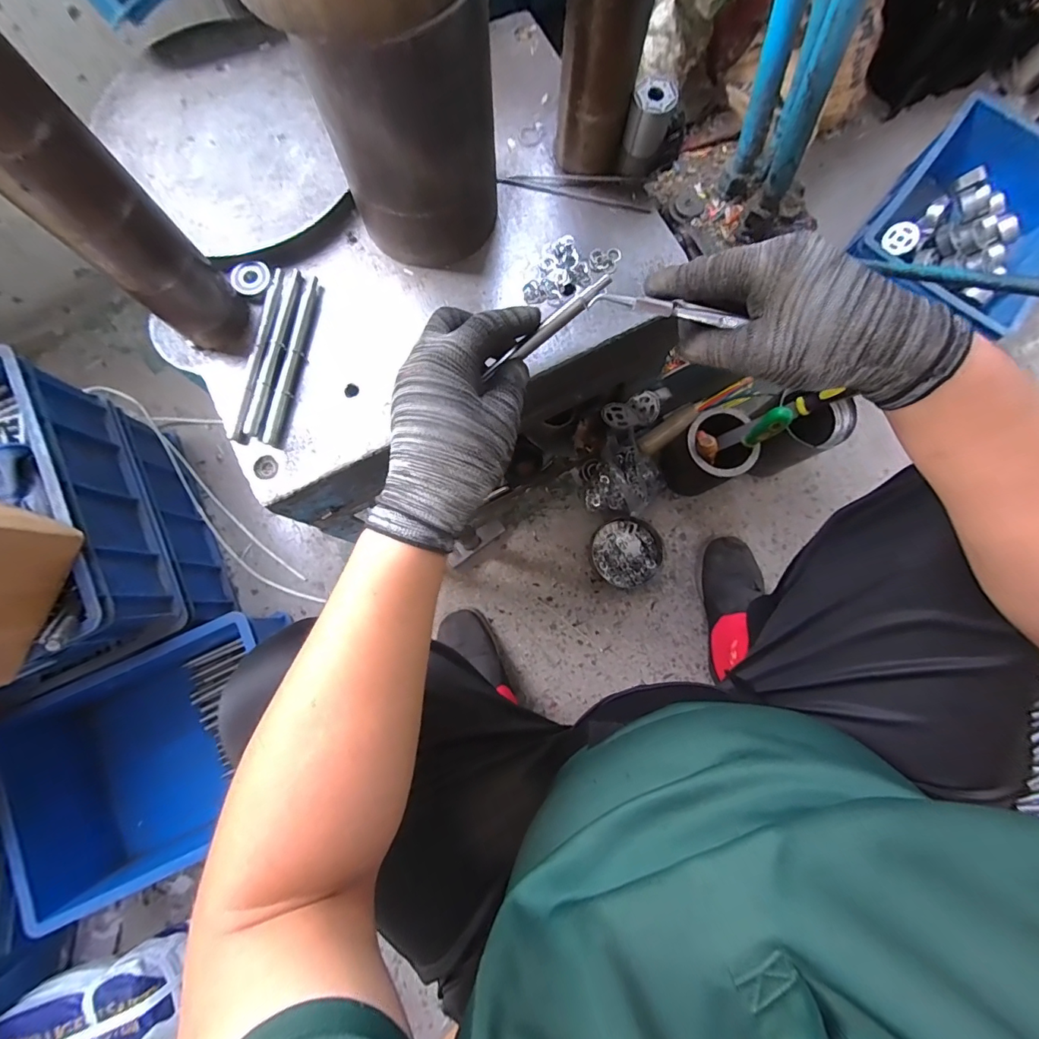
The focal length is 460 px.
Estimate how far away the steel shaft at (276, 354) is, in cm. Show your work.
Endpoints: (297, 270), (251, 437)
Physical size ≈ 15.7 cm
Apparent size = √((297 − 251)² + (437 − 270)²) = 173 px
Depth = focal length × physical size ÷ apparent size = 460 × 15.7 ÷ 173 = 41.7 cm
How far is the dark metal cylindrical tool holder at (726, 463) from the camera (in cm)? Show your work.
Endpoints: (658, 465), (751, 421)
Physical size ≈ 17.6 cm
Apparent size = √((751 − 658)² + (465 − 421)²) = 103 px
Depth = focal length × physical size ÷ apparent size = 460 × 17.6 ÷ 103 = 78.6 cm
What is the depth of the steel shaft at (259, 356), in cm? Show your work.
Endpoints: (280, 270), (236, 441)
Physical size ≈ 15.8 cm
Apparent size = √((280 − 236)² + (441 − 270)²) = 177 px
Depth = focal length × physical size ÷ apparent size = 460 × 15.8 ÷ 177 = 41.1 cm
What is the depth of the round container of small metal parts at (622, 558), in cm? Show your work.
Endpoints: (590, 553), (663, 553)
Physical size ≈ 13.2 cm
Apparent size = 663 − 590 = 73 px
Depth = focal length × physical size ÷ apparent size = 460 × 13.2 ÷ 73 = 83.2 cm
